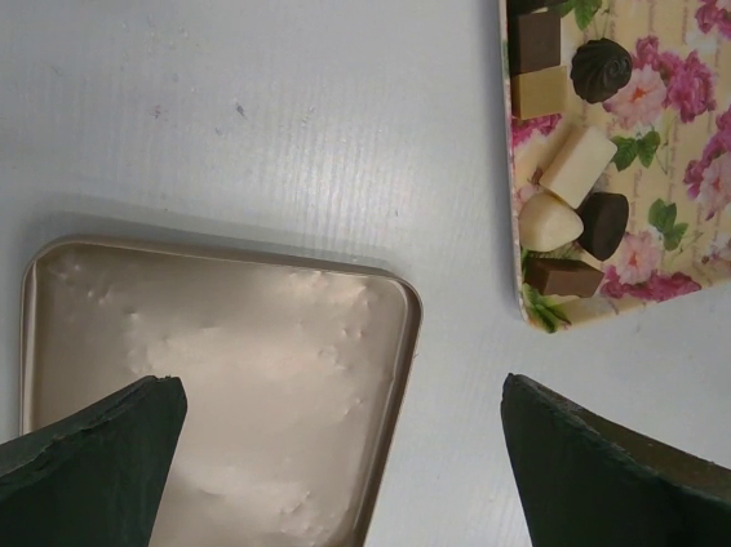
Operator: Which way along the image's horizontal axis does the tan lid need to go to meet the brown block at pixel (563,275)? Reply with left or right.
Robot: Right
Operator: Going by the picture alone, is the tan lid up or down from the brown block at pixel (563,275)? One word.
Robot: Down
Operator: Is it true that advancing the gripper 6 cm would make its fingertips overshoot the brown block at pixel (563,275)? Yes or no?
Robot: No
